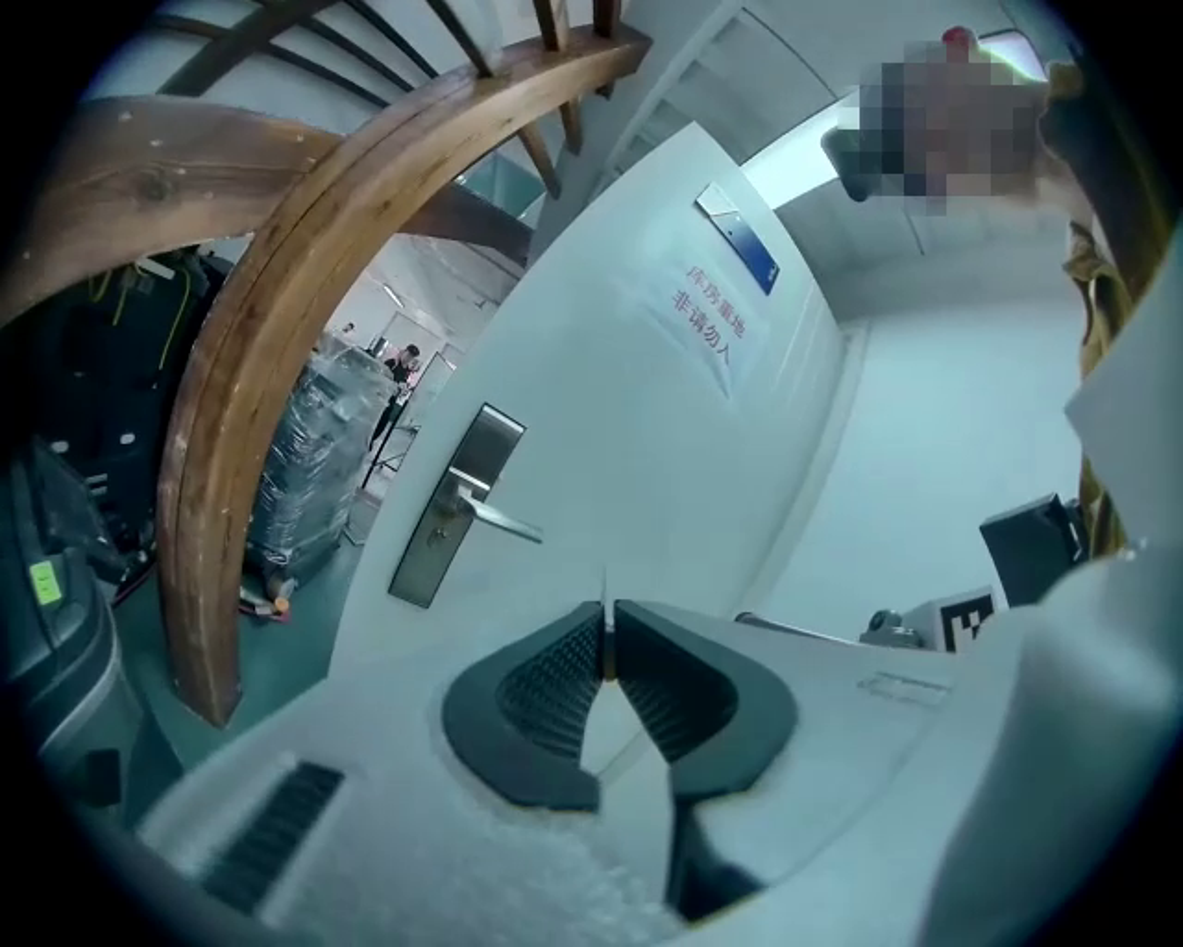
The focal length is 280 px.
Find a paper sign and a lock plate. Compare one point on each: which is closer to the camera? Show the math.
Paper sign: at (705, 317), depth ≈ 49.1 cm
Lock plate: at (451, 507), depth ≈ 37.8 cm
Comparison: 37.8 < 49.1
Answer: lock plate
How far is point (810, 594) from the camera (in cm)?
57.5
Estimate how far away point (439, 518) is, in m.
0.372
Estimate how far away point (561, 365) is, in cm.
40.8
